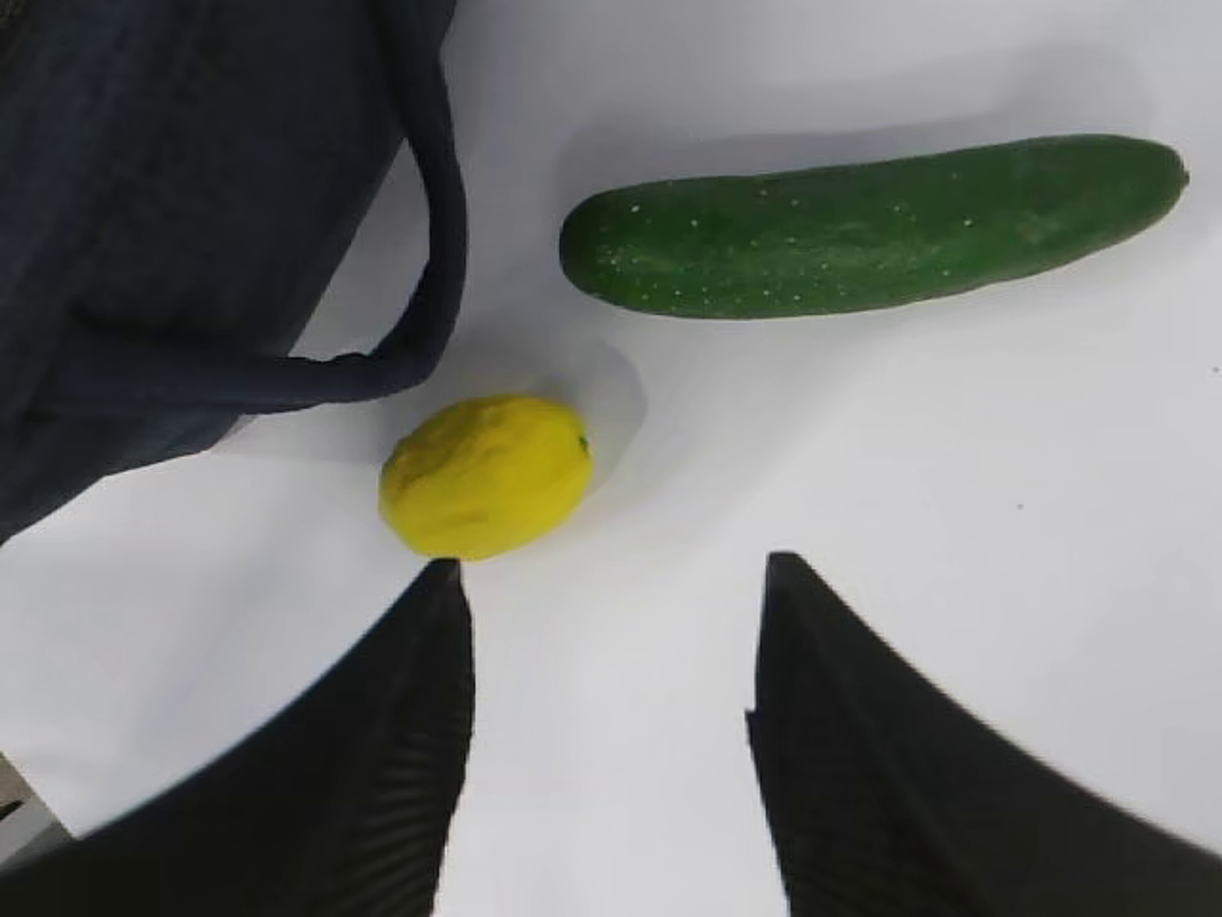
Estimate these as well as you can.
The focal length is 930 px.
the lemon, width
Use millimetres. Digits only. 64
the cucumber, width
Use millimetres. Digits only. 39
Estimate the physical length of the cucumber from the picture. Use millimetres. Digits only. 171
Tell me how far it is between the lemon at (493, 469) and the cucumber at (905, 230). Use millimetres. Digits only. 134
